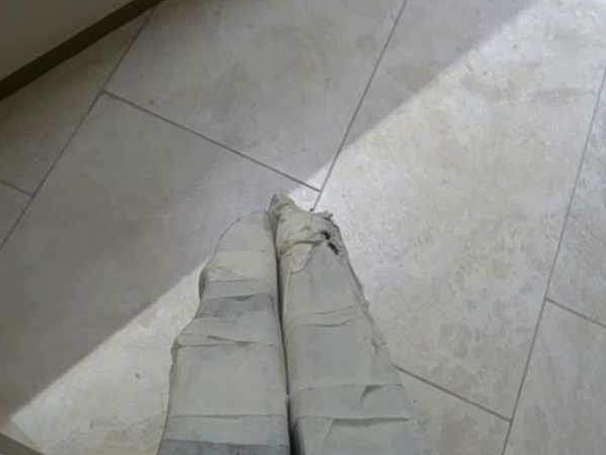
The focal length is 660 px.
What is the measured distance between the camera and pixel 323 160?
95.4 cm

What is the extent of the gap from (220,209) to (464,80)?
45.9cm

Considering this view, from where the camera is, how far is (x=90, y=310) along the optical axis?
781mm

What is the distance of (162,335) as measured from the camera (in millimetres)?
791

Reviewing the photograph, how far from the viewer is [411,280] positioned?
90.9 centimetres

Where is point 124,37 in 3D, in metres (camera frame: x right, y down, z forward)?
(-0.264, -0.279, 0.951)

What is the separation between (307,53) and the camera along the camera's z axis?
102.7 cm

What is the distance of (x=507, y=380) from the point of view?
876 mm

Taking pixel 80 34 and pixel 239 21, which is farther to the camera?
pixel 239 21

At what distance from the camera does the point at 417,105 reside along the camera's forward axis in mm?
1035

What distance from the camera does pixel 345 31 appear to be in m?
1.065

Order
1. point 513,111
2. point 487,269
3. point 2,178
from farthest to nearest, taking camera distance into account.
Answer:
point 513,111 > point 487,269 > point 2,178

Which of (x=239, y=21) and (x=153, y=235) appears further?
(x=239, y=21)

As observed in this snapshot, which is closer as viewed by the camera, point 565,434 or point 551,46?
point 565,434

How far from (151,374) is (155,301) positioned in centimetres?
9.3

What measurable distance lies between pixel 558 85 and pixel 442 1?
23.3cm

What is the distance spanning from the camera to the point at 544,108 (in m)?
1.085

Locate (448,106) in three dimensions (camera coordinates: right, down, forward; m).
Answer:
(0.218, -0.184, 1.047)

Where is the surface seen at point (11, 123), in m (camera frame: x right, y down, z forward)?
(-0.397, -0.142, 0.855)

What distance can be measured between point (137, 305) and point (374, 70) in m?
0.524

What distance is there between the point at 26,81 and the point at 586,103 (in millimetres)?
859

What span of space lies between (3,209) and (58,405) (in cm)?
26.5

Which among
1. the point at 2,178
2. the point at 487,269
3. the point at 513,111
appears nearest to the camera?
the point at 2,178
